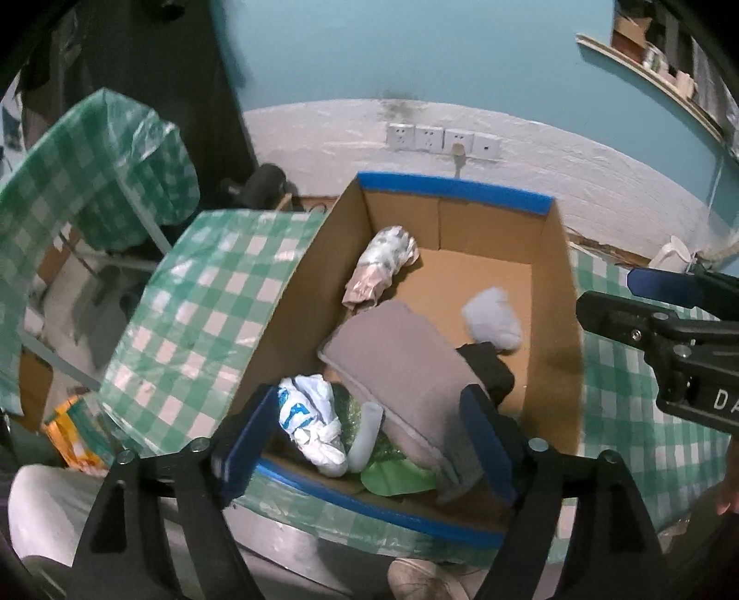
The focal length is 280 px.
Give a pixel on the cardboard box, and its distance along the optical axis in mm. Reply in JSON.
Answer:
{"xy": [296, 296], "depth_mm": 235}

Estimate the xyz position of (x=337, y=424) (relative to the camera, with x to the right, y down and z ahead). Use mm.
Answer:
(-25, 95, 223)

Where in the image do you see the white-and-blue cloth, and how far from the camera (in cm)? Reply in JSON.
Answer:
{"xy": [310, 420], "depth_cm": 21.1}

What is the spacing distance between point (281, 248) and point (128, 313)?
34.53 inches

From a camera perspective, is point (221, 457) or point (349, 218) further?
point (349, 218)

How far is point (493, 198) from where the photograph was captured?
0.853ft

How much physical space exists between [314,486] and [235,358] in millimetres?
226

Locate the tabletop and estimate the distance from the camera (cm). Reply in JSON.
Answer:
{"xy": [203, 305], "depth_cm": 36.5}

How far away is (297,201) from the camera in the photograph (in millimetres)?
1027

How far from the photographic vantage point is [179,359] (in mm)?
320

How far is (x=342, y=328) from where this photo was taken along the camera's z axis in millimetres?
297

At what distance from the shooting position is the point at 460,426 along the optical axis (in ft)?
0.606

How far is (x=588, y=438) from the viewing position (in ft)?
0.703

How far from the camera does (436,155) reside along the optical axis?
752 mm

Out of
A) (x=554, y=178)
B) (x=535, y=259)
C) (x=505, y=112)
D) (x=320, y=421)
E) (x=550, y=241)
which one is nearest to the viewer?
(x=320, y=421)

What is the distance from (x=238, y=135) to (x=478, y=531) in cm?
108.7

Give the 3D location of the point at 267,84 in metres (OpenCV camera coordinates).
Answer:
(-0.311, -0.704, 0.627)

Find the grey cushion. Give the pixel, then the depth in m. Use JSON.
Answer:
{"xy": [397, 356], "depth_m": 0.242}

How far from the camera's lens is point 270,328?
0.206 meters

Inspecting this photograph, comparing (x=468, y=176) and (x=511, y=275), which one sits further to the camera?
(x=468, y=176)

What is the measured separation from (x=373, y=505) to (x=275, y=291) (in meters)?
0.301
